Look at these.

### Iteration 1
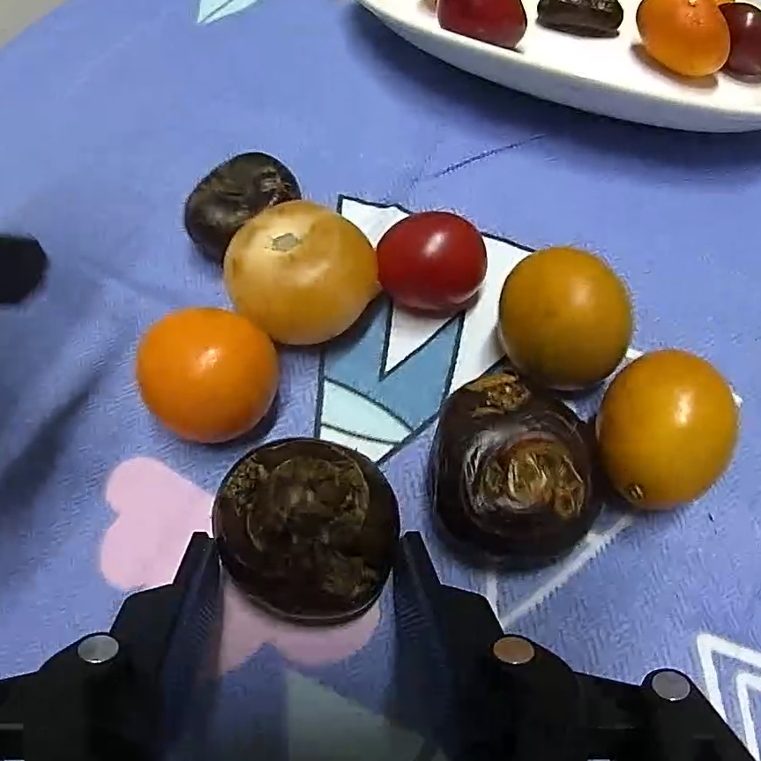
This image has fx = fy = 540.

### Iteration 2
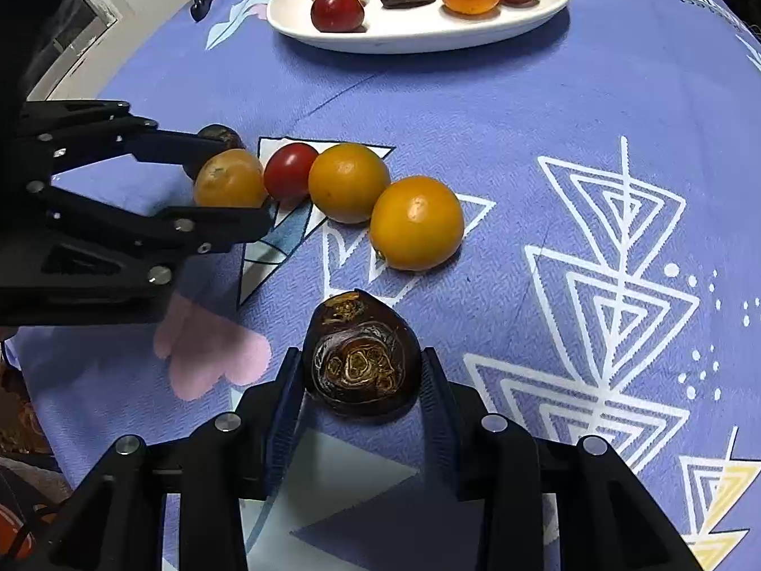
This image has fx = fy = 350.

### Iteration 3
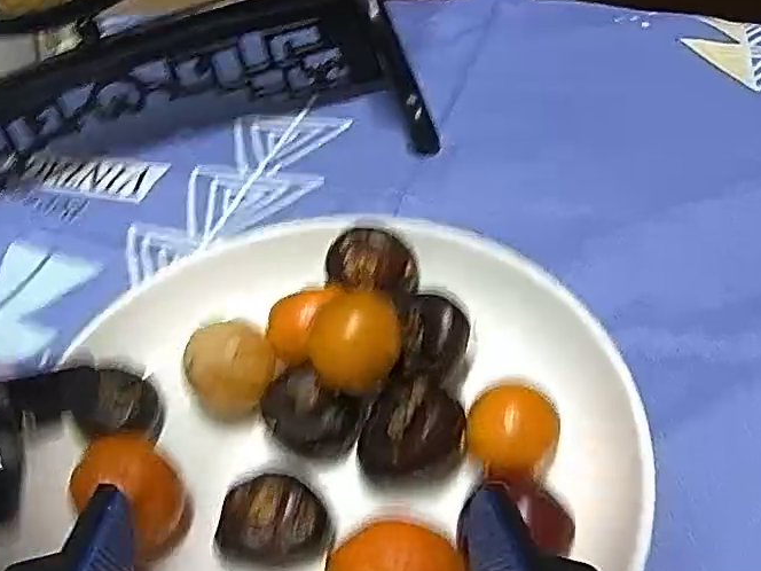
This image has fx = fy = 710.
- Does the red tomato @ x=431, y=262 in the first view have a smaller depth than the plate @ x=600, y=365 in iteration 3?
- yes
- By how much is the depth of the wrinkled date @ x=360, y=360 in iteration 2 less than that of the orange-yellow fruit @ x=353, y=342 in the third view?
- 15.0 centimeters
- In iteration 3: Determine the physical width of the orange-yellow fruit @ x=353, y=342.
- 3.6 centimeters
